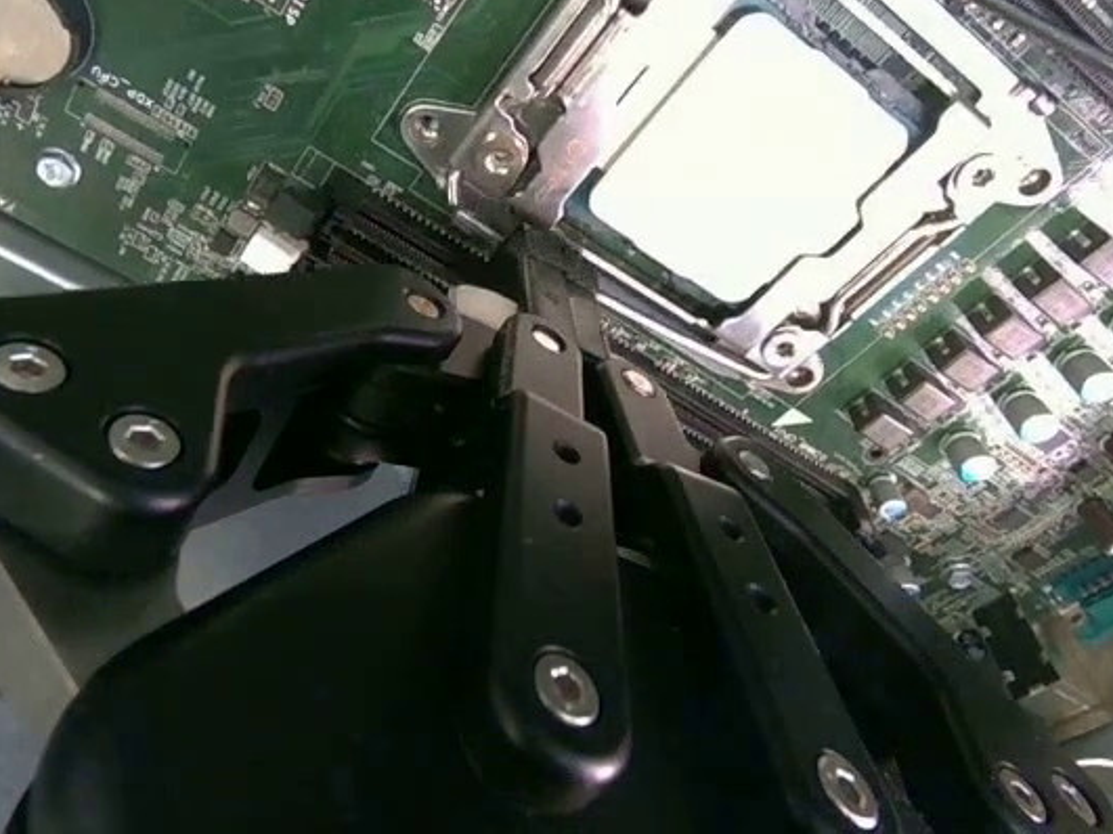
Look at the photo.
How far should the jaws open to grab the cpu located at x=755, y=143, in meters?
0.044 meters
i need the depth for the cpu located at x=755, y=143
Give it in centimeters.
14.0 centimeters
